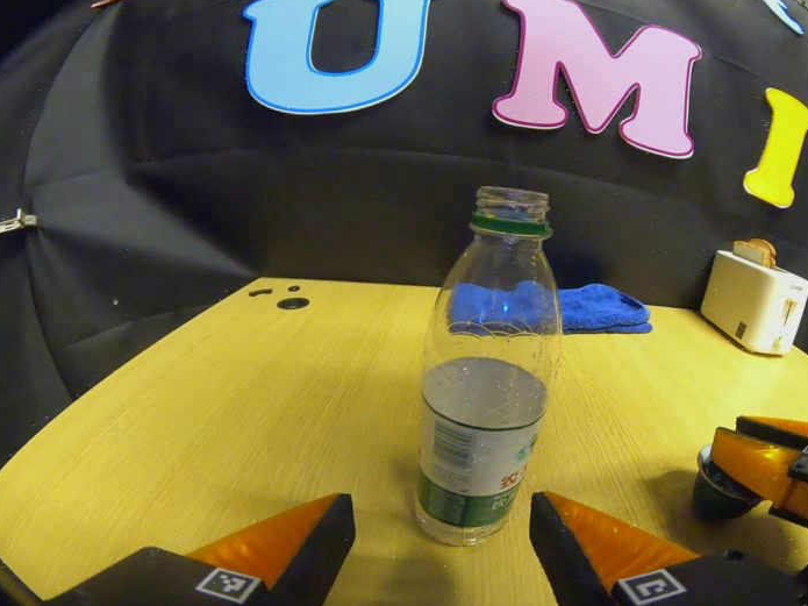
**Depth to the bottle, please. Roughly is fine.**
The bottle is at a depth of 14cm.

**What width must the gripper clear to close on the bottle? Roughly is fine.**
Measured across, the bottle comes to 6cm.

